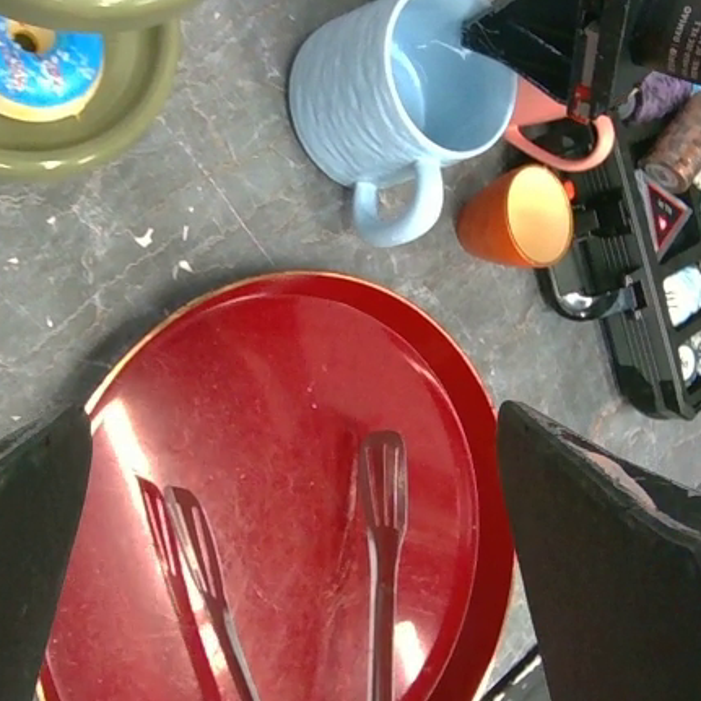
With x increasing toward the image's left edge, which of the orange cup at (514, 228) or the blue mug has the smaller x?
1: the orange cup
2: the blue mug
Answer: 1
Suppose the picture is spun 180°: on which side of the orange cup does the blue mug land, left or right?
1: left
2: right
Answer: 2
